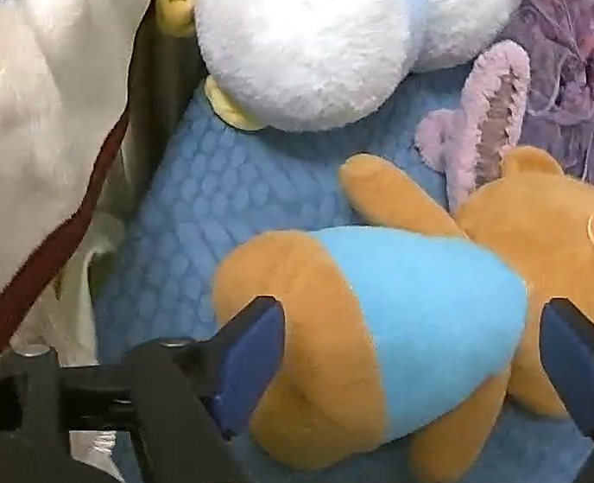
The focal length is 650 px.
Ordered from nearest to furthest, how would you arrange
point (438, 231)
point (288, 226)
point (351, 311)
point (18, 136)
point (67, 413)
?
point (67, 413) → point (18, 136) → point (351, 311) → point (438, 231) → point (288, 226)

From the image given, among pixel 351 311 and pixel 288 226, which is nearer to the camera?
pixel 351 311

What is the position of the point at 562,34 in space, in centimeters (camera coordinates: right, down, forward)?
(15.6, -12.3, 36.1)

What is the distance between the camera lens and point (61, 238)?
206 mm

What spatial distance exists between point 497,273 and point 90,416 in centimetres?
19.3

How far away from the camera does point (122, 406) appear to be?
9.9 centimetres

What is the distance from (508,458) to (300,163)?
183 millimetres

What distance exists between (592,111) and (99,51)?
11.86 inches

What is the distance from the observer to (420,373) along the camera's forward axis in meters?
0.230

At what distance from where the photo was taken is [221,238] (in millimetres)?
315

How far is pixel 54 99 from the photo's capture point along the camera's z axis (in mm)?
187

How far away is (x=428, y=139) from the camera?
36.2 cm

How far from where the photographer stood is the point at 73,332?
0.850ft

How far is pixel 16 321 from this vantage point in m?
0.189

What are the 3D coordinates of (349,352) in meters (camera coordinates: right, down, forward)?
(0.017, 0.037, 0.222)

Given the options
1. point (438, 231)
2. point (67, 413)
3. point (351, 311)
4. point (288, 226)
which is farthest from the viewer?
point (288, 226)

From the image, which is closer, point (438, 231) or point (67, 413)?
point (67, 413)

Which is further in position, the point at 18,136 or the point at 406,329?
the point at 406,329

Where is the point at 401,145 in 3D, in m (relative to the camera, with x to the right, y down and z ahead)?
(0.058, -0.054, 0.370)

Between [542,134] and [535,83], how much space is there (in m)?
0.045

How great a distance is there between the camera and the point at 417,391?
232 millimetres

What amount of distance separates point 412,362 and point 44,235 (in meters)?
0.129

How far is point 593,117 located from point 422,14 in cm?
15.8
